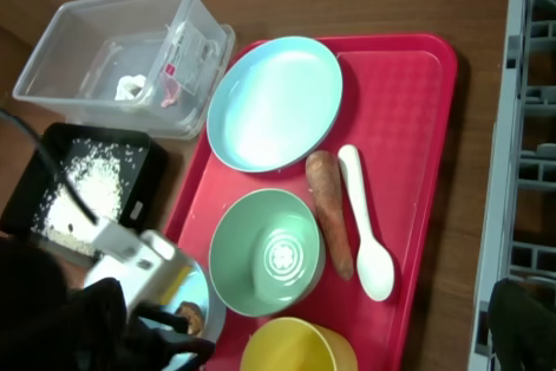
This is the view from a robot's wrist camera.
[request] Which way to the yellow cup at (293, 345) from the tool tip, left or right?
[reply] left
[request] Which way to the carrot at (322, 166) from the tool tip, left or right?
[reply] right
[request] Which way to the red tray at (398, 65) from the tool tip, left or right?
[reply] right
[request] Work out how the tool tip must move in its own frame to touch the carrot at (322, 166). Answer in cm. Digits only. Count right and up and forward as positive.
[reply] 1.4, -9.5, 27.2
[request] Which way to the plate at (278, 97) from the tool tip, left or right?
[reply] left
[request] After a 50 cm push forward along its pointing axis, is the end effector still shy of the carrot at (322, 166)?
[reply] No.
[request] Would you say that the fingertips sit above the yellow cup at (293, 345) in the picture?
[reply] Yes.
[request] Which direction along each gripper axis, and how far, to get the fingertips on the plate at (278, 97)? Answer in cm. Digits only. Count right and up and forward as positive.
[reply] -3.9, -6.0, 39.7
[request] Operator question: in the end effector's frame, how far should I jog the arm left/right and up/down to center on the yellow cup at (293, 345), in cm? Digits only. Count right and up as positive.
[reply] -1.2, -20.4
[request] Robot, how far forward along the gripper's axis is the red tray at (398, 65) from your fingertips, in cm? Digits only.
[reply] 36.0
